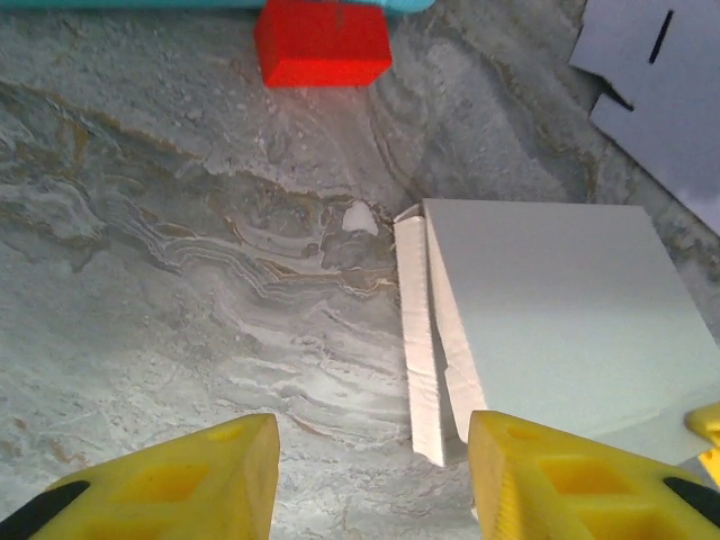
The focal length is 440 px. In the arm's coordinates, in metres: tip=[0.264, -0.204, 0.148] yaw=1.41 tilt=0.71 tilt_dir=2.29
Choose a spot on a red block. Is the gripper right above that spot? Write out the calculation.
Red block: pixel (313, 44)
Where the gripper would land: (237, 365)
Offset right in the image ~ 0.023 m
Offset up in the image ~ 0.149 m
Image right, in the arm's axes = (cos(yaw), sin(yaw)) = (cos(1.41), sin(1.41)) = (0.160, 0.987)
Image up, in the arm's axes = (-sin(yaw), cos(yaw)) = (-0.987, 0.160)
Move = offset right * image right + offset up * image up = 0.023 * (0.160, 0.987) + 0.149 * (-0.987, 0.160) = (-0.143, 0.047) m
Target = tip + move = (0.264, -0.204) + (-0.143, 0.047) = (0.121, -0.157) m
Length of the move = sqrt((-0.143)**2 + 0.047**2) = 0.151 m
Lined up (within 0.02 m)? 0.151 >= 0.02, so no
